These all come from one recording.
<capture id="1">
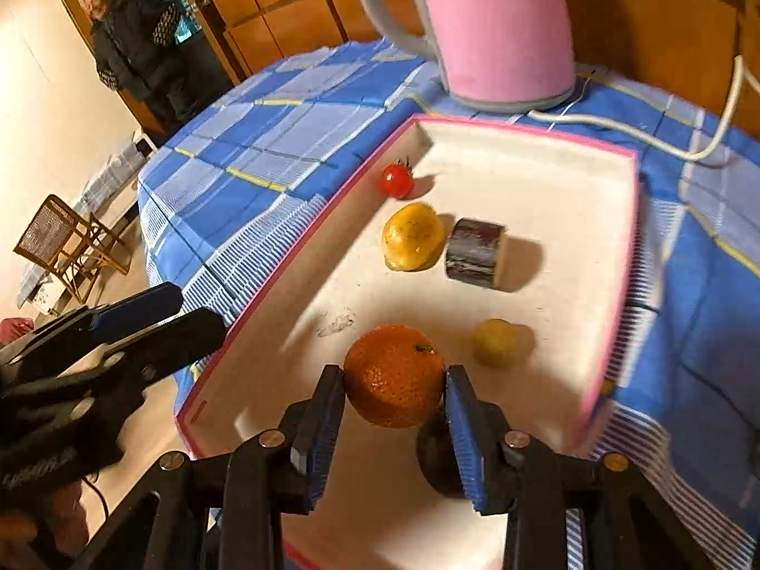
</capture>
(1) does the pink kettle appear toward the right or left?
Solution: right
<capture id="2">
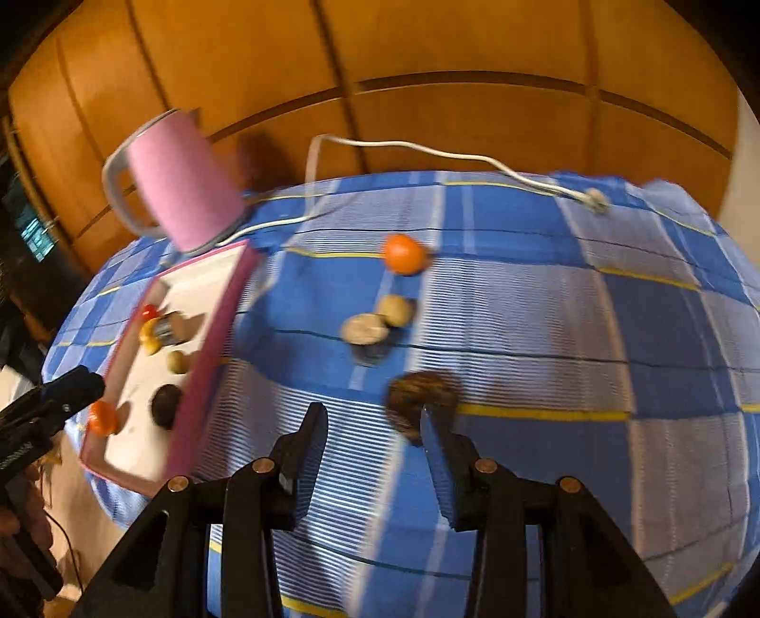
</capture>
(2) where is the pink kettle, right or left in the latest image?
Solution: left
